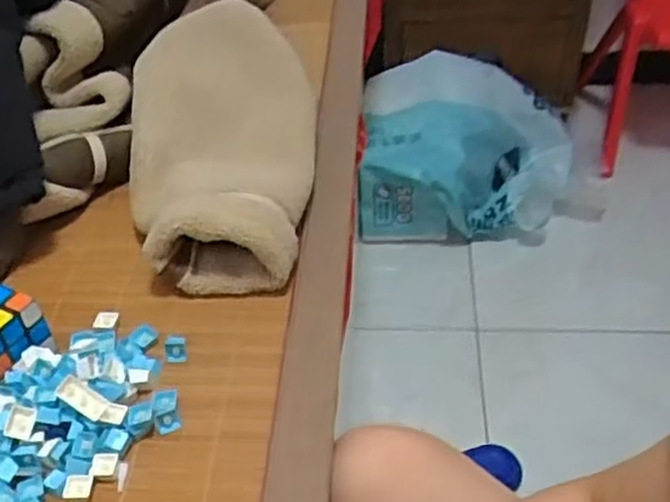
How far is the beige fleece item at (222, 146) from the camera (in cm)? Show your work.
Edge pixels: (228, 0), (217, 296)
Actual size ≈ 29.9 cm
Apparent size = √((228 − 217)² + (296 − 0)²) = 296 px
Focal length ≈ 750 px
Distance from the camera = focal length × actual size ÷ apparent size = 750 × 29.9 ÷ 296 = 75.8 cm
